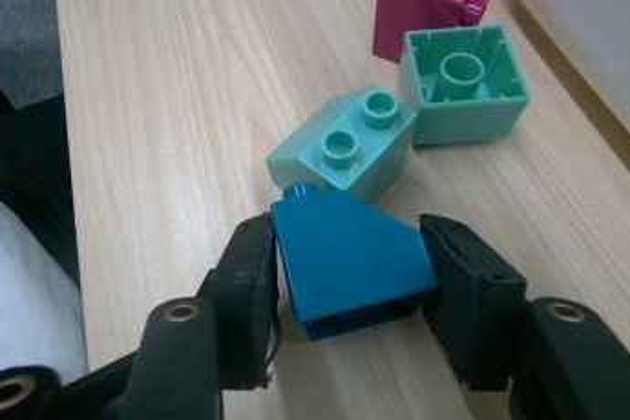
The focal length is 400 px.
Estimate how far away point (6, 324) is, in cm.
14.7
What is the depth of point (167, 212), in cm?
13.2
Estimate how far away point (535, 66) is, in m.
0.147
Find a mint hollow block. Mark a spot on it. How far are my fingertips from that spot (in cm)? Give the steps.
Where the fingertips would meet: pixel (344, 249), depth: about 11.2 cm
Mint hollow block: pixel (462, 84), depth: about 11.9 cm
Ahead = object depth - fingertip depth = 11.9 - 11.2 = 0.7 cm
Right of the fingertips: about 3.6 cm
Down from the fingertips: about -4.9 cm
Distance = sqrt(ahead^2 + right^2 + down^2) = sqrt(0.7^2 + 3.6^2 + (-4.9)^2) = 6.1 cm
